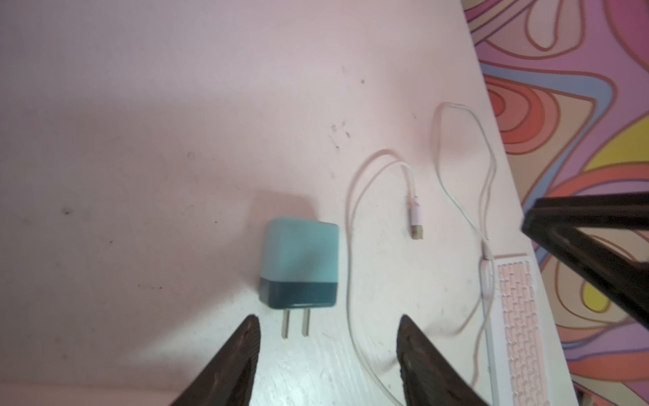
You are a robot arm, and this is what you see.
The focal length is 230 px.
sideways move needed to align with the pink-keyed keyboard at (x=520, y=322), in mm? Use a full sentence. The left/right displacement of the pink-keyed keyboard at (x=520, y=322) relative to the tool tip is 248 millimeters right.
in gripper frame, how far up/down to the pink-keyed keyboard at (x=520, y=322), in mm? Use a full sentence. In the tool frame, the vertical correction needed to align with the pink-keyed keyboard at (x=520, y=322) is 174 millimeters down.
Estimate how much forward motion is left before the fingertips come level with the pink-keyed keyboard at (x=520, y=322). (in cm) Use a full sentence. Projected onto the approach axis, the distance from the fingertips to the pink-keyed keyboard at (x=520, y=322) comes to 12.8 centimeters.
